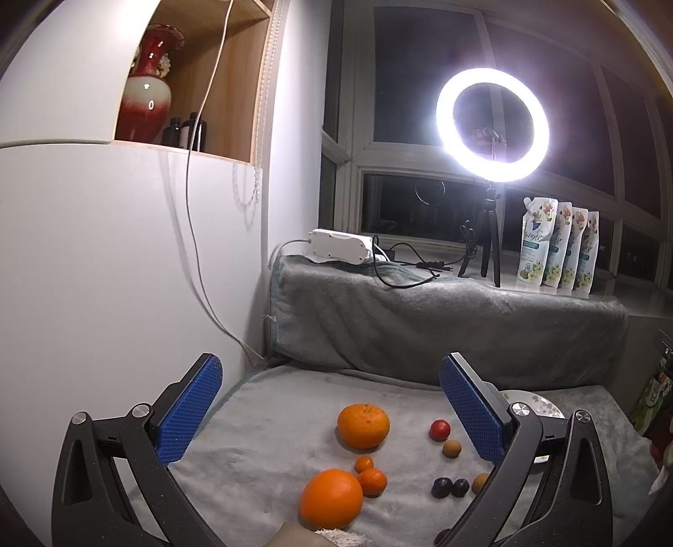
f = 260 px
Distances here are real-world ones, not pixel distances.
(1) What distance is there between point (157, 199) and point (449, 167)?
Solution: My estimate is 114.2 centimetres.
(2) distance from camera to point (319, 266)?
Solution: The depth is 51.4 centimetres.
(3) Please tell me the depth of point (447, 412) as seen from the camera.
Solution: The depth is 37.0 centimetres.
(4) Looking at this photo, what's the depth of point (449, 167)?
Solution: Somewhere near 100.6 centimetres.
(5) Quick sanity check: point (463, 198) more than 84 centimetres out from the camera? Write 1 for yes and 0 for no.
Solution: 1
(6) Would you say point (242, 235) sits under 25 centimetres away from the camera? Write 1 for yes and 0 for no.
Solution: 0
